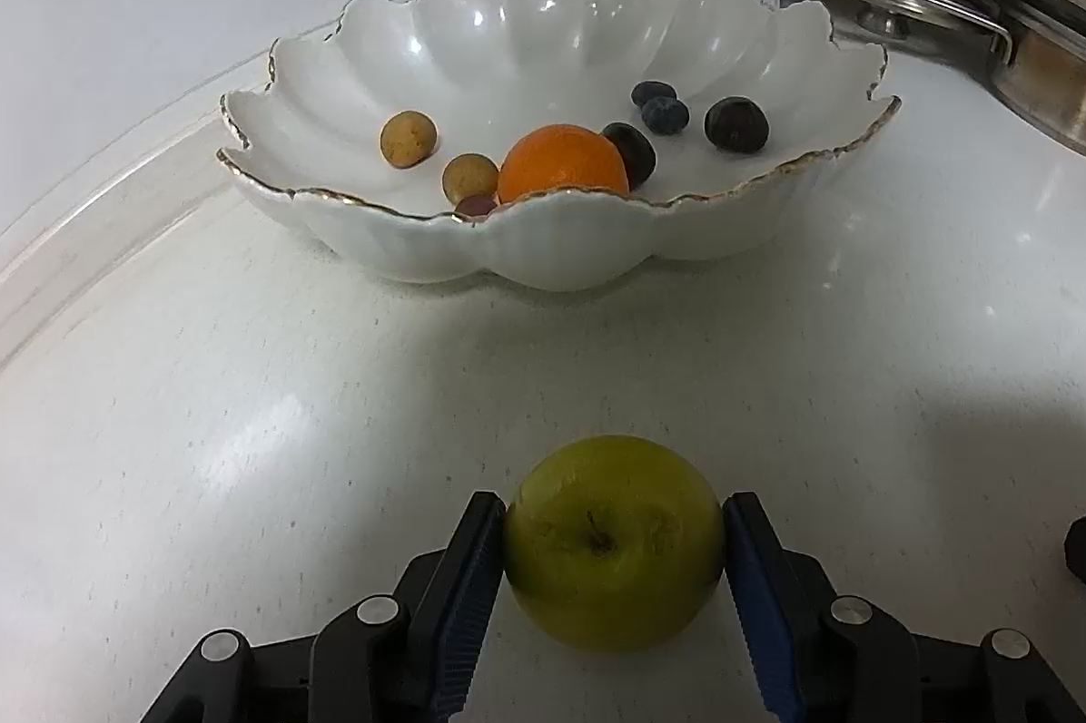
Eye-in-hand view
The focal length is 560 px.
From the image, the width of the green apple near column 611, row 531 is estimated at 44 millimeters.
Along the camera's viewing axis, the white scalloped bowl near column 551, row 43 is 299 millimeters out.
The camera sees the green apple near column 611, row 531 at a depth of 102 millimeters.
